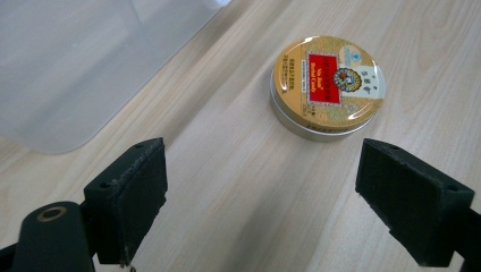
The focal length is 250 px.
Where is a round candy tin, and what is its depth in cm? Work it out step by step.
Position in the image: (328, 85)
Endpoints: (271, 100), (381, 72)
Span in the image = √((381 − 271)² + (100 − 72)²) = 114 px
Real span ≈ 7.2 cm
Depth = focal length × real span / span in the image = 250 × 7.2 / 114 = 15.8 cm
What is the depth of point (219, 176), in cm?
15.2
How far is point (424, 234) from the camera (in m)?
0.067
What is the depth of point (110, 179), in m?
0.067
